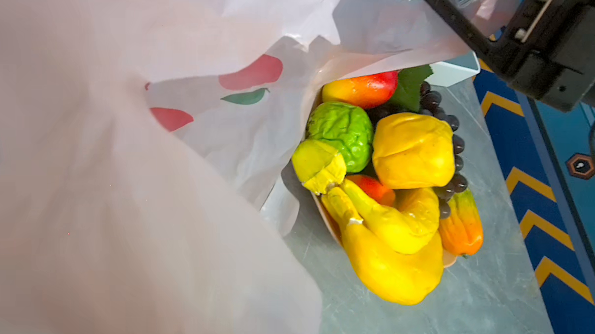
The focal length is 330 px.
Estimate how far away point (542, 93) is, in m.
0.178
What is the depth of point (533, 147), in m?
0.675
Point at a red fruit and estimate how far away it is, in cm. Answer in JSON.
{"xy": [367, 92], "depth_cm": 34.6}
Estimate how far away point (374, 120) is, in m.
0.370
